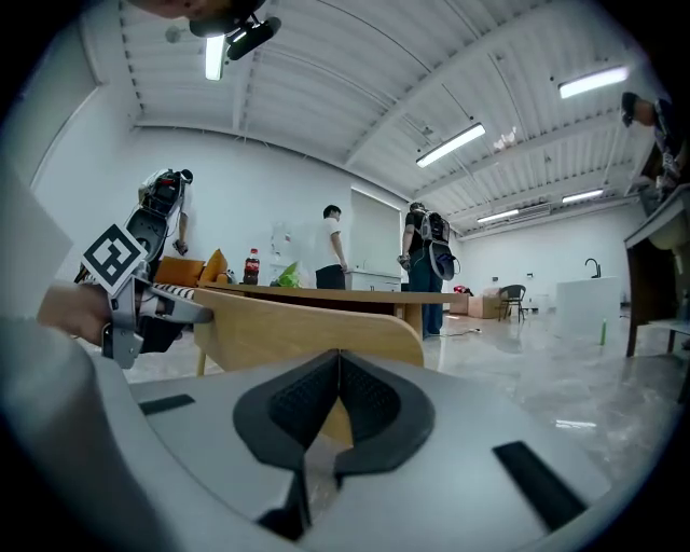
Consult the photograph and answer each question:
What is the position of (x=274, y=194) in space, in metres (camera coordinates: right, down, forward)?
(-1.003, -1.161, 2.183)

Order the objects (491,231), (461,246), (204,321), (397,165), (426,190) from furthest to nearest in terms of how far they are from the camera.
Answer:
(461,246)
(491,231)
(426,190)
(397,165)
(204,321)

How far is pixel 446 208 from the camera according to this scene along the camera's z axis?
406.1 cm

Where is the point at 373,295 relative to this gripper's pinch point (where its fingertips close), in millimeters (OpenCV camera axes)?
(50, -22, 113)

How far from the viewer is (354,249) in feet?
9.54

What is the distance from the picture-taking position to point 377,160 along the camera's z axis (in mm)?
2690

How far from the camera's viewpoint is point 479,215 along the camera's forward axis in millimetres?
3845

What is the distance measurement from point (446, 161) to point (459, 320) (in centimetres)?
307.8

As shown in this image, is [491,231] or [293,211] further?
[491,231]

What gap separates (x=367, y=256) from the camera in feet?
10.05

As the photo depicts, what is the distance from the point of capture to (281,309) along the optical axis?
14.2 centimetres

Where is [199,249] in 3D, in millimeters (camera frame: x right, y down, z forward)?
(-1737, -286, 1617)

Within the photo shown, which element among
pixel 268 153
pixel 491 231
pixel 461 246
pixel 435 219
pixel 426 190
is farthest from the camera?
pixel 461 246

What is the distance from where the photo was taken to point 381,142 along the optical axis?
89.84 inches

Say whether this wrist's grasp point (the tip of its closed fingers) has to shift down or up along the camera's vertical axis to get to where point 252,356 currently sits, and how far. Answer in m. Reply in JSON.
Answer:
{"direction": "down", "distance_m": 0.040}

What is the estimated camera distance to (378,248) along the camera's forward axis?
327.2 cm

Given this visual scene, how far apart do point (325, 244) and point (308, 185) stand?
121.8cm

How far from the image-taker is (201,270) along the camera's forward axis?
4.910 feet

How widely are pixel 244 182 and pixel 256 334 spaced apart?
260.1 centimetres

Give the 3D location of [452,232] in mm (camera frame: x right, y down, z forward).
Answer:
(3629, -1342, 4718)

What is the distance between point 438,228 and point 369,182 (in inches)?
83.36

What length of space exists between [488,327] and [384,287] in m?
1.77

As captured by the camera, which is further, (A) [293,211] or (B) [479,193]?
(B) [479,193]

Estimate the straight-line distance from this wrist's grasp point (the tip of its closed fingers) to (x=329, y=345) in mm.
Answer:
17

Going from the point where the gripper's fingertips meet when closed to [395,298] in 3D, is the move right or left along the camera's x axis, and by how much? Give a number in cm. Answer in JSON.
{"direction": "right", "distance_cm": 7.8}

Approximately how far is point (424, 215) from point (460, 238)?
433.6 centimetres

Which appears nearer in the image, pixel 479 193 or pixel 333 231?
pixel 333 231
